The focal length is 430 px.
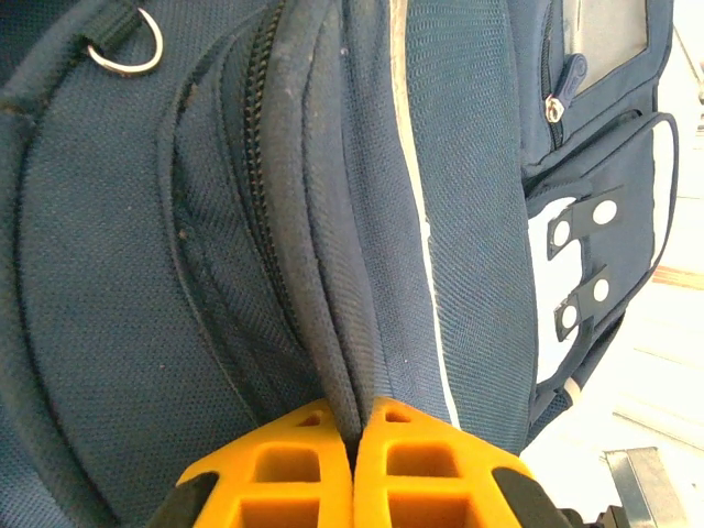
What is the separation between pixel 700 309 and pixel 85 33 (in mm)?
771

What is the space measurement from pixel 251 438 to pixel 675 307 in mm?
748

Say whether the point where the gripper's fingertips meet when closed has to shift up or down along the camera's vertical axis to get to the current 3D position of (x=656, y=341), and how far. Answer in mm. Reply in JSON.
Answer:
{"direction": "down", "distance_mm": 82}

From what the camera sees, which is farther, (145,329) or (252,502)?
(145,329)

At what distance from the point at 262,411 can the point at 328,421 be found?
2.3 centimetres

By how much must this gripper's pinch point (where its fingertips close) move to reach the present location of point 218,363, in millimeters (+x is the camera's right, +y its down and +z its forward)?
(-30, -13, 0)

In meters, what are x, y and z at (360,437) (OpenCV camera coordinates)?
(0.002, 0.030, 0.074)

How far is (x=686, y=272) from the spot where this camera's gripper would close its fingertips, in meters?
0.728

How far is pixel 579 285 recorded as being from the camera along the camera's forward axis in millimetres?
272

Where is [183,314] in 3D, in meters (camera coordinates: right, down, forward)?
(-0.035, 0.011, 0.092)

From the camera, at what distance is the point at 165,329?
0.301 ft

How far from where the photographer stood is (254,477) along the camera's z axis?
0.065 metres

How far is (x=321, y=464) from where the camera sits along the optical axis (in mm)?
66

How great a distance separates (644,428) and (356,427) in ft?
2.426

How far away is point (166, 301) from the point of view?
3.61 inches

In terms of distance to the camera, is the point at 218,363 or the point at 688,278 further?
the point at 688,278

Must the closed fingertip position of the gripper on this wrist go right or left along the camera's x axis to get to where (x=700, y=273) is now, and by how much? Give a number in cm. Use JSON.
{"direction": "right", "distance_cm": 50.5}

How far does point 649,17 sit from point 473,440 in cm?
29.6

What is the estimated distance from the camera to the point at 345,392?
2.85 inches

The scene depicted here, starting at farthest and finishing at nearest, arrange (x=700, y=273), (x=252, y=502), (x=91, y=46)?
(x=700, y=273) > (x=91, y=46) > (x=252, y=502)

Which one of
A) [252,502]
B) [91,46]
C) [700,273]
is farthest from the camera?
[700,273]

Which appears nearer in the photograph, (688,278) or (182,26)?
(182,26)

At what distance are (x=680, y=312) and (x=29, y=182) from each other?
77.6cm

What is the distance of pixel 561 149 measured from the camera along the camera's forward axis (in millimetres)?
222

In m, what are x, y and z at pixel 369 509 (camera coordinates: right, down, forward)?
(0.003, 0.031, 0.055)

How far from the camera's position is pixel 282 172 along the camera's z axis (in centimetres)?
7.1

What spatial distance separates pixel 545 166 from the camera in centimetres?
21.4
